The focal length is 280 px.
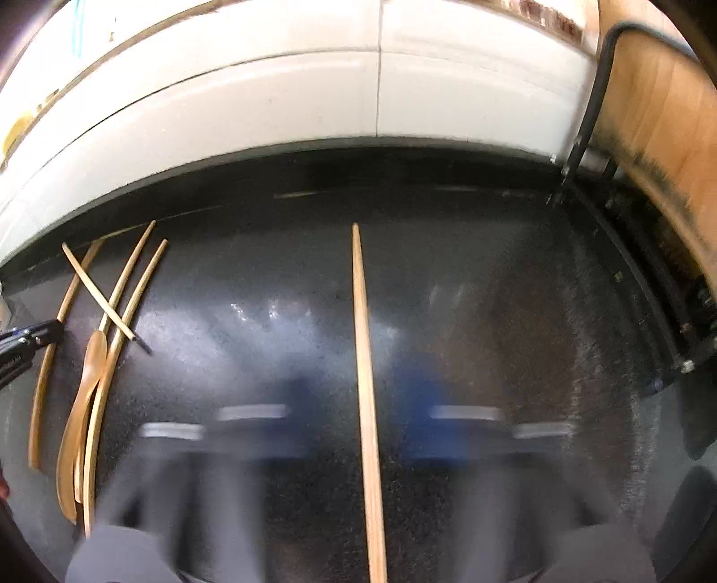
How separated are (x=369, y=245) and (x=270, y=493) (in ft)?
0.509

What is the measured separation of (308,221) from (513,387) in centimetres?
17.2

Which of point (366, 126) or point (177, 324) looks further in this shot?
point (366, 126)

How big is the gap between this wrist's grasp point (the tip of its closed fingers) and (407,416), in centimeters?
3.1

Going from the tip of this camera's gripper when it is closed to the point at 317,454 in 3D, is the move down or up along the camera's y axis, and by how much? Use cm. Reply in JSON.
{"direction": "down", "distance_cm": 3.5}

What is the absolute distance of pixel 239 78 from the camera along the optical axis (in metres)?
0.139

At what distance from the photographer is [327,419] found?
11.9 cm

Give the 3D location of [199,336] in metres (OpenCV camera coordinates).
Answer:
(-0.094, 0.024, 0.140)

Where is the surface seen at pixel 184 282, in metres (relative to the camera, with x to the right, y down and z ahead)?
(-0.120, -0.008, 0.162)

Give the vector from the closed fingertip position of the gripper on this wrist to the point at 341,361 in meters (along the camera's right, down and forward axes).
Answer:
(-0.011, -0.003, 0.007)

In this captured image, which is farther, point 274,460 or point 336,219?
point 336,219

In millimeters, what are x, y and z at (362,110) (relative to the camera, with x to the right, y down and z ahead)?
(2, -141, 177)

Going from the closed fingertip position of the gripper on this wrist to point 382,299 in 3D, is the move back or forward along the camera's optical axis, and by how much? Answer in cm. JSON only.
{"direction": "forward", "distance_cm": 2.8}

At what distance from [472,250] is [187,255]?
209 mm

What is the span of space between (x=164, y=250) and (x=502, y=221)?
278 millimetres

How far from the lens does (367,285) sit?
16.3 cm

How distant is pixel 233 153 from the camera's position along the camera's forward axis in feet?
0.617

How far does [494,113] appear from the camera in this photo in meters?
0.178

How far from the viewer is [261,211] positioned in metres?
0.201

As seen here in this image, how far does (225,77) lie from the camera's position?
0.441 ft

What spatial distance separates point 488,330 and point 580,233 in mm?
173

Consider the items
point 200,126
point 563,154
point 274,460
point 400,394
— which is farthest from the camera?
point 563,154

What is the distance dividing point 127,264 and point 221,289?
108 millimetres

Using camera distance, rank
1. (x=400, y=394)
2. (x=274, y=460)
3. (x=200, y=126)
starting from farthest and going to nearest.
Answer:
(x=200, y=126), (x=400, y=394), (x=274, y=460)

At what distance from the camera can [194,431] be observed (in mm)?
109

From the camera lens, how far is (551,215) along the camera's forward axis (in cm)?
21.5

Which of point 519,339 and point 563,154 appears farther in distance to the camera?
point 563,154
